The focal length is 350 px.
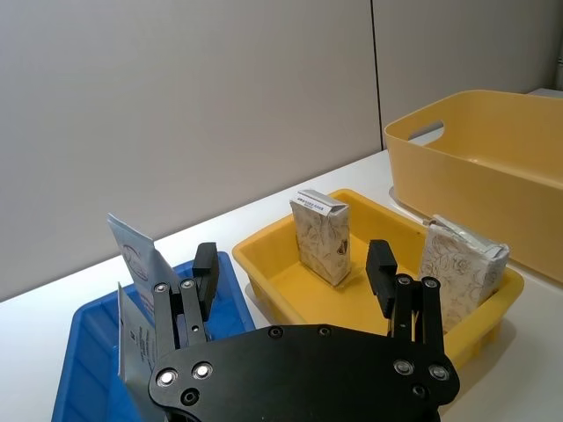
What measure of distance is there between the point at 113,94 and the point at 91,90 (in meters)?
0.026

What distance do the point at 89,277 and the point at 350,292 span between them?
0.392 metres

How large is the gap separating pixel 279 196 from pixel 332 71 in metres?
0.239

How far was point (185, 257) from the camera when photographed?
0.530 m

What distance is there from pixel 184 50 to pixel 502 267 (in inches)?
18.01

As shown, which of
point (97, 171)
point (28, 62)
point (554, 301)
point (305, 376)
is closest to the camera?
point (305, 376)

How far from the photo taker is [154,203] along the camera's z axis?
54.8 cm

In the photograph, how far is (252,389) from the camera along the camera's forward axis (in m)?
0.104

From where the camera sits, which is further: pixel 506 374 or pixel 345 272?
pixel 345 272

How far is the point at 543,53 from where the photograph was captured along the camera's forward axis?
847 mm

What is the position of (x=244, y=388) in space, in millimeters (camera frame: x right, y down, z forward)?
(-11, 54, 105)

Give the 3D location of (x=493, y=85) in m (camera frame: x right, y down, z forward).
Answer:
(0.504, -0.299, 0.810)

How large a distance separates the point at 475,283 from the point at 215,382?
0.822 feet

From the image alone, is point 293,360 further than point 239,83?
No

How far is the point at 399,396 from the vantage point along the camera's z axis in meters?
0.102

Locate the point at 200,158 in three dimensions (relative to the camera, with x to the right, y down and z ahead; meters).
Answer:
(-0.129, -0.085, 0.553)

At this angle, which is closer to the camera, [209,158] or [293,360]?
[293,360]

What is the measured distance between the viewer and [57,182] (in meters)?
0.471

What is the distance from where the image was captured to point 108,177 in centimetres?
49.9

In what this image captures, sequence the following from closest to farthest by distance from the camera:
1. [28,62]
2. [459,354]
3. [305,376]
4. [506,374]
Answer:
[305,376]
[459,354]
[506,374]
[28,62]

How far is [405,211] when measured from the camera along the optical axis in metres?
0.522

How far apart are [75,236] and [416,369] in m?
0.533

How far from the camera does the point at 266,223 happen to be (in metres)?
0.575
